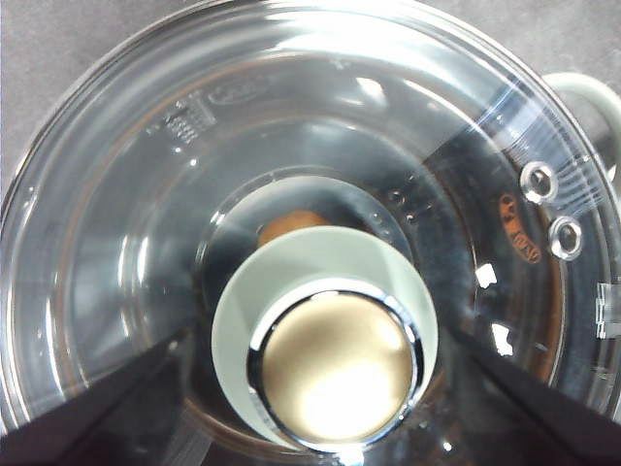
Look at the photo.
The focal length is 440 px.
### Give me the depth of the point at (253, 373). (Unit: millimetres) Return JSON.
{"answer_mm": 112}

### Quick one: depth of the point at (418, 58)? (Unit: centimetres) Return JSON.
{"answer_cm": 17.3}

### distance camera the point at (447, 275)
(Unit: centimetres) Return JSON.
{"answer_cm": 26.1}

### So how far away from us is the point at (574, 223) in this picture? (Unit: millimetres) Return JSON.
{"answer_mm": 176}

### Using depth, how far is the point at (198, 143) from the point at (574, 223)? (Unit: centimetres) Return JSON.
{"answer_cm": 17.0}

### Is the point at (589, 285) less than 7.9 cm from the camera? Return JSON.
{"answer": false}

